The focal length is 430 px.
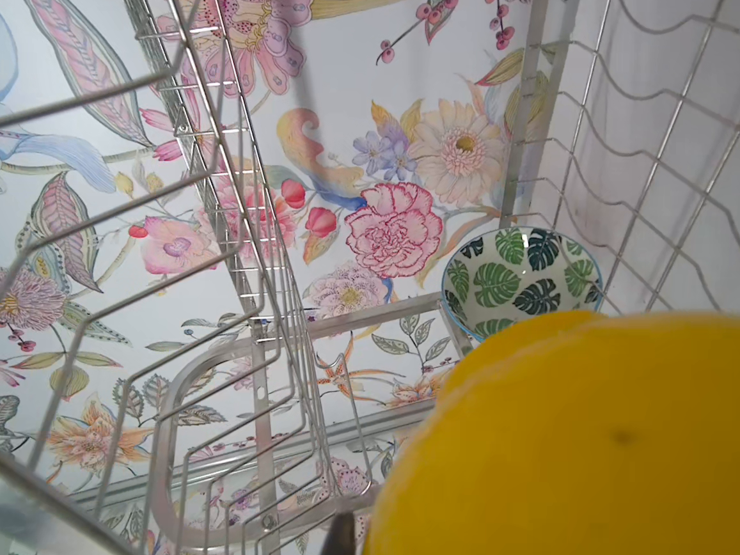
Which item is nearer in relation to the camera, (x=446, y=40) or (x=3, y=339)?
(x=446, y=40)

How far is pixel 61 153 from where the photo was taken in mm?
418

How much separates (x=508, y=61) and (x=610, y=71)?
0.124 meters

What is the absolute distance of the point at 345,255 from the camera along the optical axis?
586 mm

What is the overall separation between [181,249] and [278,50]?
0.249 meters

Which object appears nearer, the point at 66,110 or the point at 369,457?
the point at 66,110

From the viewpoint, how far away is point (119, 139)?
422 millimetres

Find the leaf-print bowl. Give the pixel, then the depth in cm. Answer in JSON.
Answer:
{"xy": [520, 282], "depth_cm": 39.4}

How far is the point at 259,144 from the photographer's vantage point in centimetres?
45.6

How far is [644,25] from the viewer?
31.1 centimetres

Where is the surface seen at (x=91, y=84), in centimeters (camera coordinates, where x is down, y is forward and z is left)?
(-16.0, 38.5, 24.7)

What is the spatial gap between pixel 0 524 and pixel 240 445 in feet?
2.681

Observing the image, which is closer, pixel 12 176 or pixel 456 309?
pixel 456 309

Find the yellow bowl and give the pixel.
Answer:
[667, 494]

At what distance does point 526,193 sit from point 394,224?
0.173 m

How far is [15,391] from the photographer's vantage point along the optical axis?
24.09 inches

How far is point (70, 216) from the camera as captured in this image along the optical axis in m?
0.461

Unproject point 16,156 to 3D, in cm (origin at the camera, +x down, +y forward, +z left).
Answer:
(-10.7, 40.9, 33.6)

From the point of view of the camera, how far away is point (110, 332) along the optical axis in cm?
58.0
